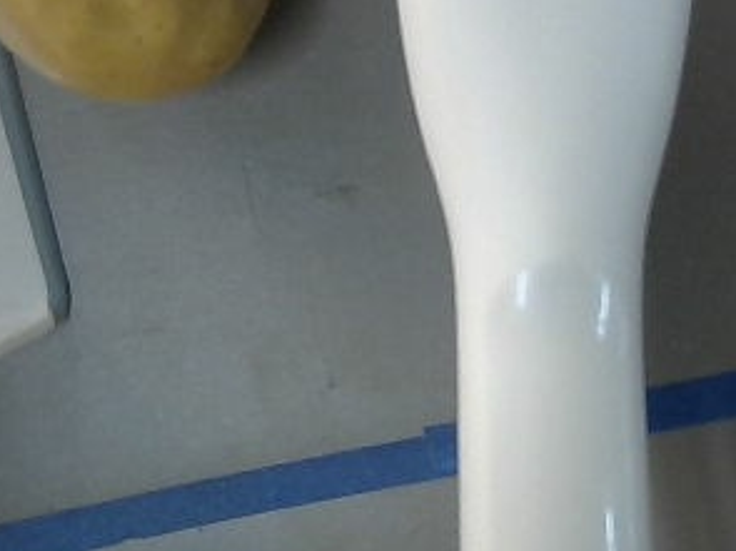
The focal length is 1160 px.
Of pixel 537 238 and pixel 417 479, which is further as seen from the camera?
pixel 417 479

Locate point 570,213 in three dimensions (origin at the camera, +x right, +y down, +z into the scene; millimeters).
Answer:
(26, -8, 146)

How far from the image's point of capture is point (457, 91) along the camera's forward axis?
0.150 meters

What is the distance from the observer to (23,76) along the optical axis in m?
0.241

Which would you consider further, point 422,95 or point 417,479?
point 417,479

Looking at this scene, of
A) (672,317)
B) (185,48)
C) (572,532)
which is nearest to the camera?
(572,532)

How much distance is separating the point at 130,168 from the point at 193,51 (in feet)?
0.155

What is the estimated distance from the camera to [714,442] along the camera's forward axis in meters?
0.235

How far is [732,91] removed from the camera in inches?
8.88

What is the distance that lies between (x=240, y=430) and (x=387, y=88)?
0.077 metres

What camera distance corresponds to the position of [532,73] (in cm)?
14.6

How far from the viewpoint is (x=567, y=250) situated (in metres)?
0.145

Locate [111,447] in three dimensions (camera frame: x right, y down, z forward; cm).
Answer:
(-5.4, 3.6, 24.9)

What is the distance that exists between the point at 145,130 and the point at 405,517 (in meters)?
0.096

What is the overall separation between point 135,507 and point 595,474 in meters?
0.136

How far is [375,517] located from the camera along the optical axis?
24.5 centimetres

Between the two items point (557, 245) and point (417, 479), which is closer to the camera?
point (557, 245)

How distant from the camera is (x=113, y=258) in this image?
24.4 cm

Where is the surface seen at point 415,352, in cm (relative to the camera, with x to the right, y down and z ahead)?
(1.0, 1.6, 23.9)

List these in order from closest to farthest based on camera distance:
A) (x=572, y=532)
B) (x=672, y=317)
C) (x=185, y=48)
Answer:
(x=572, y=532)
(x=185, y=48)
(x=672, y=317)

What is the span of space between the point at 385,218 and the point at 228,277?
3.5 centimetres

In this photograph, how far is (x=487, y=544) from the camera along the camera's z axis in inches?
5.60

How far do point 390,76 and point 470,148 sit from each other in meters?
0.086
